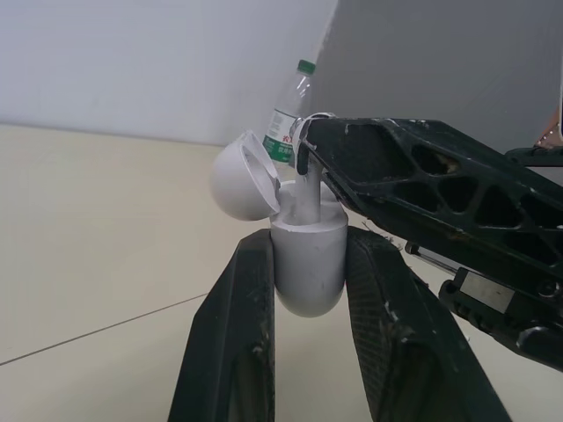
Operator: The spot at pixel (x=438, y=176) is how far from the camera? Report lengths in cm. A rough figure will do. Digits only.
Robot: 7
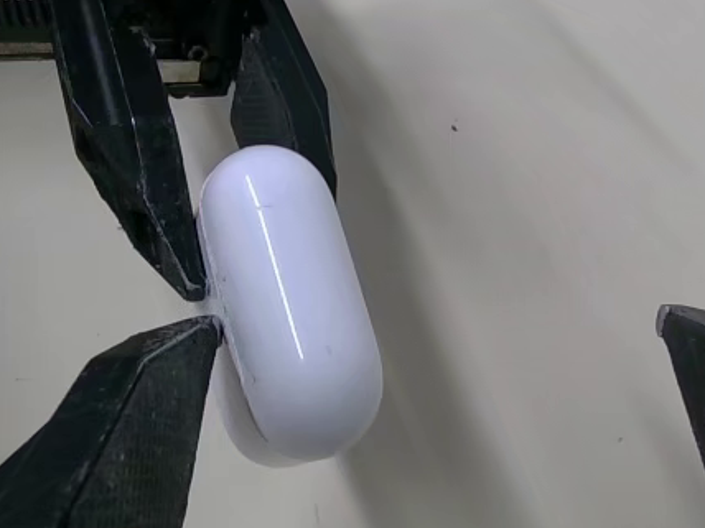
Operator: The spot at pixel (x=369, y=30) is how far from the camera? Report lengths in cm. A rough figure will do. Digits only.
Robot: 26
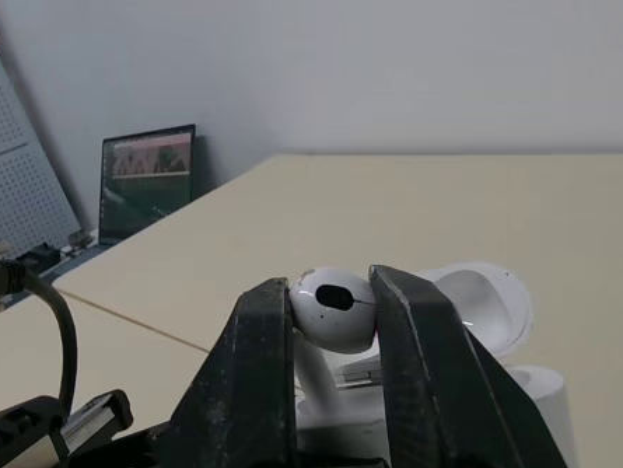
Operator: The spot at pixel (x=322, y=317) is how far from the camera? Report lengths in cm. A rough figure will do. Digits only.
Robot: 9
